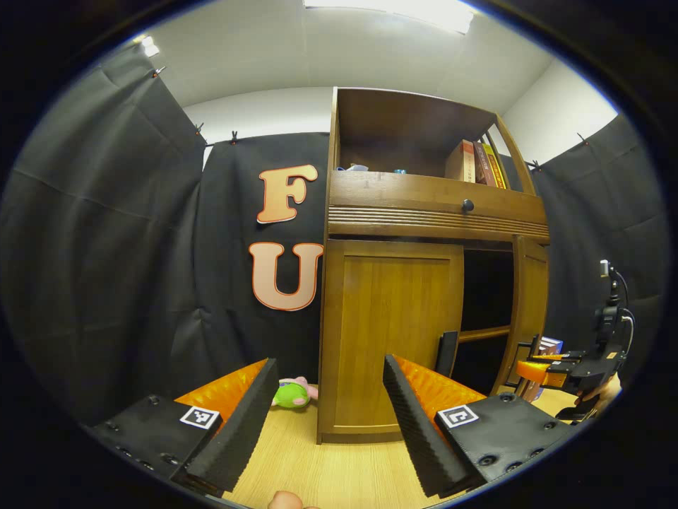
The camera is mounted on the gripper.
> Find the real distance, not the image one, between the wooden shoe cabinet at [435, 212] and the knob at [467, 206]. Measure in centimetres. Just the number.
7.6
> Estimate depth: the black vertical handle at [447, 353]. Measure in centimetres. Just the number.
36.7
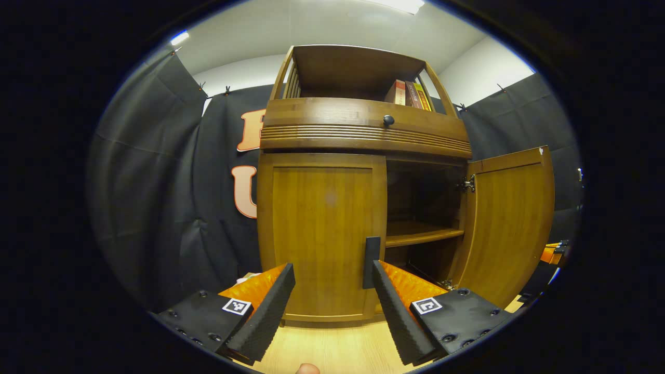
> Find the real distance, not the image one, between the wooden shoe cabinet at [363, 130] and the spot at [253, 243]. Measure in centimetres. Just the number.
94.1
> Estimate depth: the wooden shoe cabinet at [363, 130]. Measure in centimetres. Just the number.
35.0
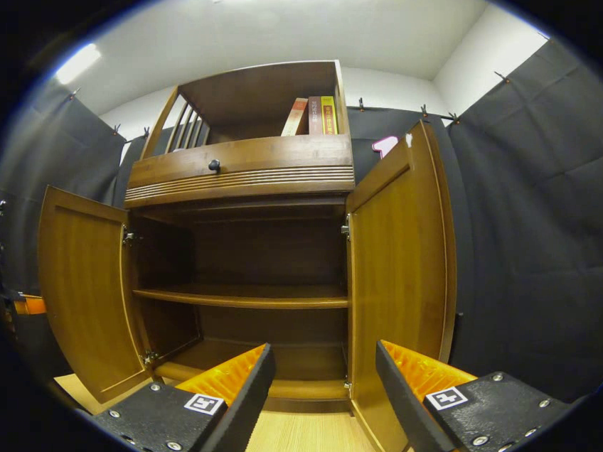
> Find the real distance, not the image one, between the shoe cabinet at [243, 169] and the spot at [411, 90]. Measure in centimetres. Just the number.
233.5
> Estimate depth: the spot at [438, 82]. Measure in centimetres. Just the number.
173.3
